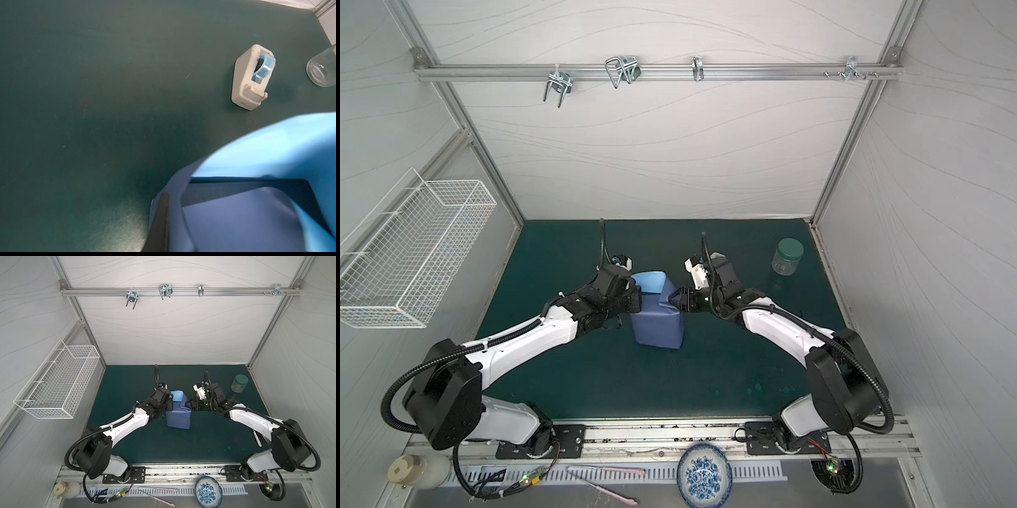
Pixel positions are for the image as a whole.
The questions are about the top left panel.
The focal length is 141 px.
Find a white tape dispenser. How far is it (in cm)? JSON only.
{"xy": [250, 80], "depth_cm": 27.5}
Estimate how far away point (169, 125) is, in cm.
24.5
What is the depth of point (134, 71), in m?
0.26
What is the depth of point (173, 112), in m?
0.25
